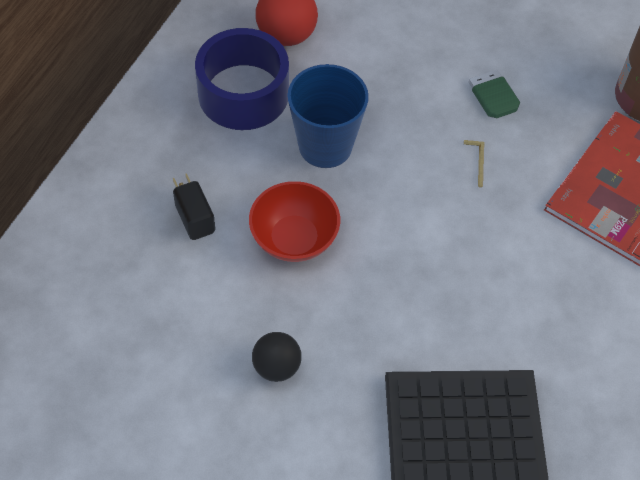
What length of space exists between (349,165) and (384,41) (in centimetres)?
16.7

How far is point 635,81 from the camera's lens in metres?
1.084

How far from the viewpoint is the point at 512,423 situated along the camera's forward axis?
93.0cm

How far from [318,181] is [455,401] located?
265mm

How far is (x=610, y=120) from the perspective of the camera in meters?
1.110

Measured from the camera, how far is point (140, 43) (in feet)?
4.999

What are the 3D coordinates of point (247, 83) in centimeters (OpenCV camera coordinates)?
(-7.5, -16.2, 113.5)

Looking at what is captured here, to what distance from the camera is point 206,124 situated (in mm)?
1106

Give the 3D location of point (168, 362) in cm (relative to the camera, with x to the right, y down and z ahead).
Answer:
(-13.4, 10.8, 96.9)

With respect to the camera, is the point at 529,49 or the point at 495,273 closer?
the point at 495,273

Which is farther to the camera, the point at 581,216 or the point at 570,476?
the point at 581,216

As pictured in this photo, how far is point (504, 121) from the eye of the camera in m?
1.118

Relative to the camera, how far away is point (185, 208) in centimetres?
101.3

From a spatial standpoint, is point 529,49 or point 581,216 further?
point 529,49

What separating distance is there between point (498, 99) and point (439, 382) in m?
0.326

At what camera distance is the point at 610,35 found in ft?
3.879

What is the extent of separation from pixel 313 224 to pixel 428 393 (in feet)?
0.669
